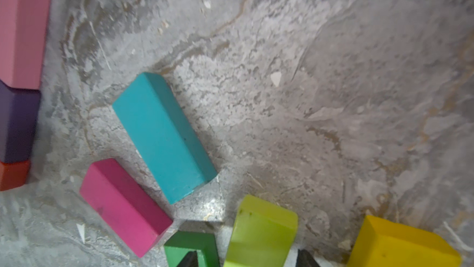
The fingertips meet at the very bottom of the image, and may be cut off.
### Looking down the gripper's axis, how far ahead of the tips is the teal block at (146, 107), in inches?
1.2

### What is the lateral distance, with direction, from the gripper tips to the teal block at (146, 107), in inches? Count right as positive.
-2.1

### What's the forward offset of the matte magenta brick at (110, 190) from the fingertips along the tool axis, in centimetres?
3.1

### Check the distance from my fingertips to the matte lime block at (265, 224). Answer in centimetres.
2.4

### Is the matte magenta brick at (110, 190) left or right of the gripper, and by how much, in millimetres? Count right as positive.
-89

